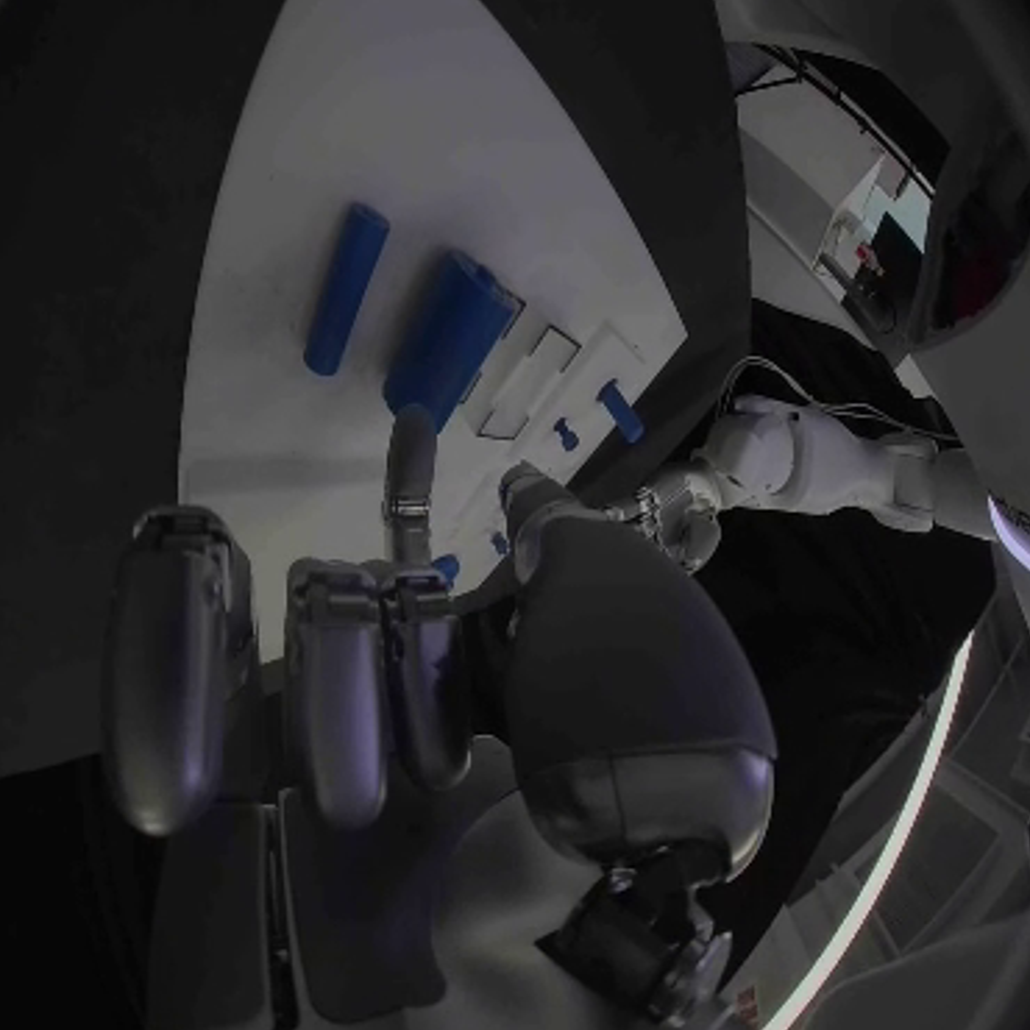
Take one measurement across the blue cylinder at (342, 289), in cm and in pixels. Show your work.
Actual size ≈ 4.9 cm
Opposite edges: (313, 372), (372, 210)
Size in the image = √((372 - 313)² + (372 - 210)²) = 172 px
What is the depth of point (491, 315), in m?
0.13
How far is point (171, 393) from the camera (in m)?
0.10
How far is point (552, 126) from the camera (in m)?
0.11
